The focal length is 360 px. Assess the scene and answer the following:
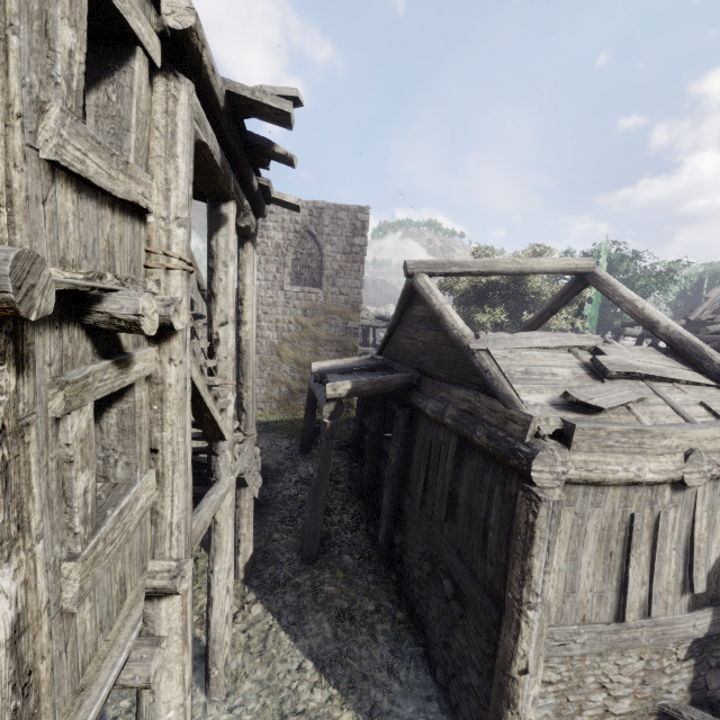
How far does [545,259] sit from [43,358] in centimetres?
1015

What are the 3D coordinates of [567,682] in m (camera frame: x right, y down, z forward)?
(2.98, 4.63, 5.18)

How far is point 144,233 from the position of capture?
3502 millimetres

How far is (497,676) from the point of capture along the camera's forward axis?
16.1 ft

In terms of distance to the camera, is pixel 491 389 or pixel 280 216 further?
pixel 280 216

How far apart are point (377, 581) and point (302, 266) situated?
63.2ft

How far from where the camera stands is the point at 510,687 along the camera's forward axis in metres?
4.73

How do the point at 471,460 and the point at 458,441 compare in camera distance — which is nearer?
the point at 471,460

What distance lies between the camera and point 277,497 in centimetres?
1155

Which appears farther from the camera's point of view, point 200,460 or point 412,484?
point 412,484

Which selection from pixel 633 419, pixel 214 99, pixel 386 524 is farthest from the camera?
pixel 386 524

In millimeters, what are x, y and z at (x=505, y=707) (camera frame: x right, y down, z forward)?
(1925, 4587, 4758)

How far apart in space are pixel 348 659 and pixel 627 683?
469 centimetres

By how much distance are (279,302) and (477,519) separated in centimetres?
1486

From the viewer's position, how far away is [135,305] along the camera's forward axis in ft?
8.23

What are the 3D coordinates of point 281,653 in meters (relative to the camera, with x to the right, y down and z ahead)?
(-1.56, 5.84, 7.17)

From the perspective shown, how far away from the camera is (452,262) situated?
9.00 metres

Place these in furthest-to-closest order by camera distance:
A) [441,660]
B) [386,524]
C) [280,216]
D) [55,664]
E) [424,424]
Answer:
[280,216]
[386,524]
[424,424]
[441,660]
[55,664]

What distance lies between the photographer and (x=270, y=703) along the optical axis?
6336 millimetres

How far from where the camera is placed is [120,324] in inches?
99.3

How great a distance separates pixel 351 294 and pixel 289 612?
13.8m

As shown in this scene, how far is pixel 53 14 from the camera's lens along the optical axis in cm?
214

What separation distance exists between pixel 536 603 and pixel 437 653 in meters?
3.30
